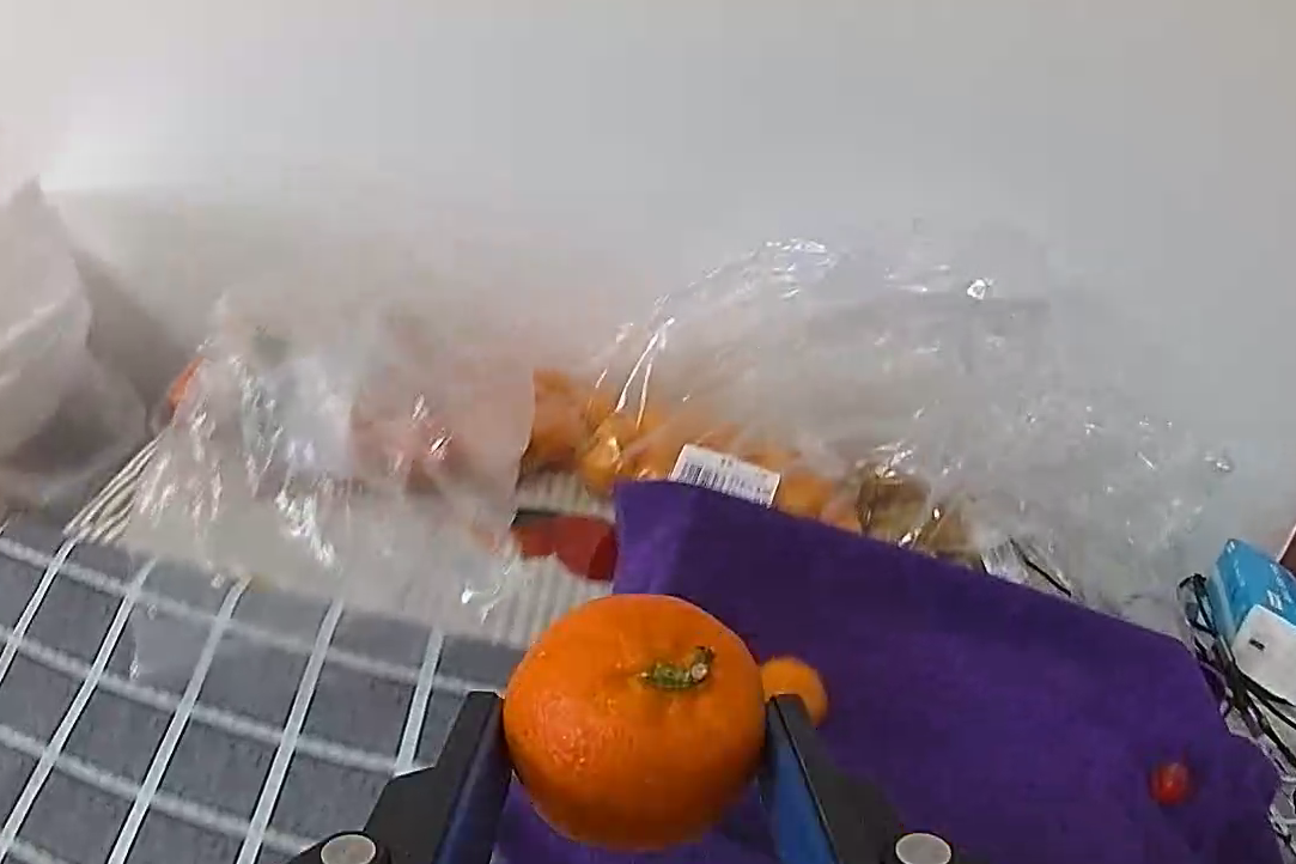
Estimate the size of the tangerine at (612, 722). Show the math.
Actual span ≈ 3.9 cm
Opposite edges: (503, 722), (762, 722)
Span in the image = 762 - 503 = 259 px
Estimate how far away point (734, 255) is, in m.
0.438
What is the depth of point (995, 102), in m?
0.374
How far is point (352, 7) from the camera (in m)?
0.357
